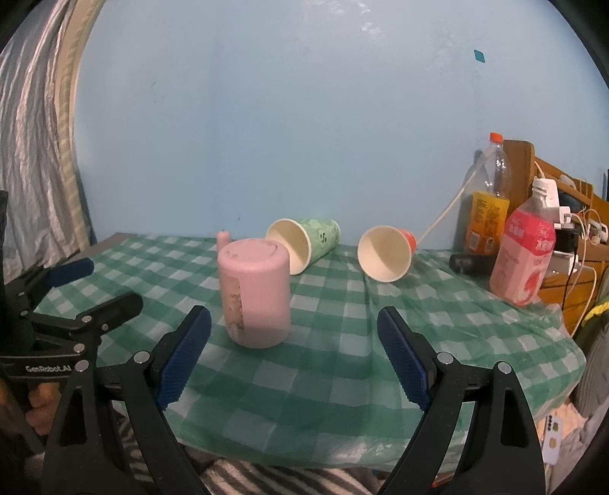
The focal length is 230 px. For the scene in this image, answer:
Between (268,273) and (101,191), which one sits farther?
(101,191)

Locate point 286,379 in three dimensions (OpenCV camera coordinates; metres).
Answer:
(-0.008, 0.116, 0.183)

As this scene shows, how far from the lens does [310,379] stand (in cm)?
18.5

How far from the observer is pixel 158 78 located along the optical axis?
368mm

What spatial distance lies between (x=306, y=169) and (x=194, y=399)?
399mm

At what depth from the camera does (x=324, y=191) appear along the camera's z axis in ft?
1.429

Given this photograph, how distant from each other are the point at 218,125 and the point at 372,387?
19.25 inches

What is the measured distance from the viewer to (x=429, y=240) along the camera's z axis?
0.441 meters

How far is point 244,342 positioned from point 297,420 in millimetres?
97

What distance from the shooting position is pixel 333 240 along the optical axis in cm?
40.6

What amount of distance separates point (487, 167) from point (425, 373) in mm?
516

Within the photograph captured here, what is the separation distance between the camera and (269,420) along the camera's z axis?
0.143 m

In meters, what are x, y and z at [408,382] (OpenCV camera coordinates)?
(0.042, 0.050, 0.069)

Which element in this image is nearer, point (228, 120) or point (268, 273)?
point (268, 273)

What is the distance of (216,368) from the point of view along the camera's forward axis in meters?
0.190

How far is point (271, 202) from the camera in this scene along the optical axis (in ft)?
1.498

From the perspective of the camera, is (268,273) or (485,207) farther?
(485,207)

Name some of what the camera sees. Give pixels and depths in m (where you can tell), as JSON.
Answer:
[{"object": "curtain", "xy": [30, 152]}, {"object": "pink bottle", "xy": [528, 259]}, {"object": "orange-capped bottle", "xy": [489, 198], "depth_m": 0.317}]
